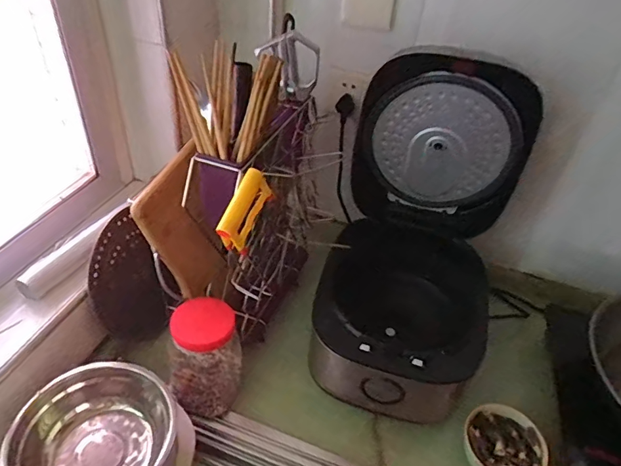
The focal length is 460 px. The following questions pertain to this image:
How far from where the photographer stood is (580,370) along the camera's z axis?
86.7 centimetres

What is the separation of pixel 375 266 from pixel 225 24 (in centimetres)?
52.0

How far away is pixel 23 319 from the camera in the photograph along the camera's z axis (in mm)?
618

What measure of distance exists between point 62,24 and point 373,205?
54.7 centimetres

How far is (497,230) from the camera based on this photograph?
910 millimetres

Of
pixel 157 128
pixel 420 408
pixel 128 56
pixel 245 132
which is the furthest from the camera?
pixel 157 128

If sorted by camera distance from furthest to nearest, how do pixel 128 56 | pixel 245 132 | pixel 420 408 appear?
pixel 128 56 > pixel 420 408 > pixel 245 132

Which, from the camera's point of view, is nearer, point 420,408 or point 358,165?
point 420,408

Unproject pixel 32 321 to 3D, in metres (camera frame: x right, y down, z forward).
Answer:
(-0.378, 0.121, 0.620)

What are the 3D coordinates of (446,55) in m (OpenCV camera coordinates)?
(0.193, -0.252, 0.648)

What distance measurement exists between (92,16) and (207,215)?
352 mm

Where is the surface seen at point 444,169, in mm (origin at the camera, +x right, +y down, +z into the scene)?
(225, -106, 763)

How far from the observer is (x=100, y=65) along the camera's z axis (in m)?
0.715

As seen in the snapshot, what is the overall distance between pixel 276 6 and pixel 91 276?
534 mm

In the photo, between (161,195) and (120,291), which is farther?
(120,291)

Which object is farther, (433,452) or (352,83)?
(352,83)

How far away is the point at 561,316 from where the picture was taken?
0.891 metres

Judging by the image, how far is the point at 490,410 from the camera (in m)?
0.692

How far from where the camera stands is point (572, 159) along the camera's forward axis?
28.56 inches

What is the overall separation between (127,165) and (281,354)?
1.451 ft

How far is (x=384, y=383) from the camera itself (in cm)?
61.9

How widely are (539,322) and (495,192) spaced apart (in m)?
0.296

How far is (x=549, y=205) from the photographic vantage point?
0.824m
